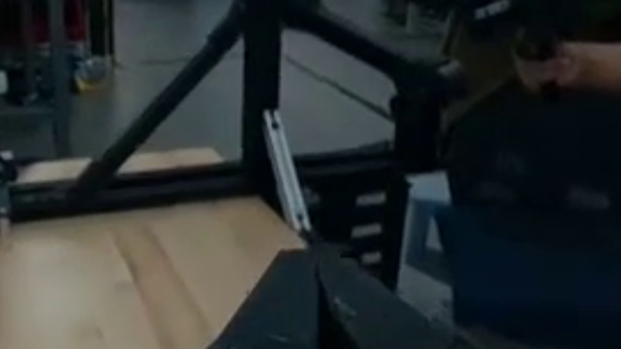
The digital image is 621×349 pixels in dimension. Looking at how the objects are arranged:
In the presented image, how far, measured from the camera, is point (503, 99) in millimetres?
1579

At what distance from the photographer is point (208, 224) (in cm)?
85.8

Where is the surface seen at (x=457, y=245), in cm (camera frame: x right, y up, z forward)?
(28.7, -13.9, 149.0)

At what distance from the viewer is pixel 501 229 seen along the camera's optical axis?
1571 mm

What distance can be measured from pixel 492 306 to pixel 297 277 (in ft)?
4.226

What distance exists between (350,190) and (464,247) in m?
0.557

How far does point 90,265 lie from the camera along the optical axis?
745mm

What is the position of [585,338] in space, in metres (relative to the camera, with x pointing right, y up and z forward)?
(0.478, -0.287, 1.333)

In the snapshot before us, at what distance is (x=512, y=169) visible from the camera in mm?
1625

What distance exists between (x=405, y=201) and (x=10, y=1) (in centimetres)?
60.1

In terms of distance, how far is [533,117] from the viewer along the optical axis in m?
1.574

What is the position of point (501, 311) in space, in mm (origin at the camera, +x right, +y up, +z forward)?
(331, -240, 1329)

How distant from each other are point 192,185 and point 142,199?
68 mm

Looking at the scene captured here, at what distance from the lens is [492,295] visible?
1324 millimetres

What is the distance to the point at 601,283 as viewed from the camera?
138.5 centimetres

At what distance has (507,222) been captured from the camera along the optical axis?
1609 millimetres

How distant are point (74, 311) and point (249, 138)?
34.1 centimetres
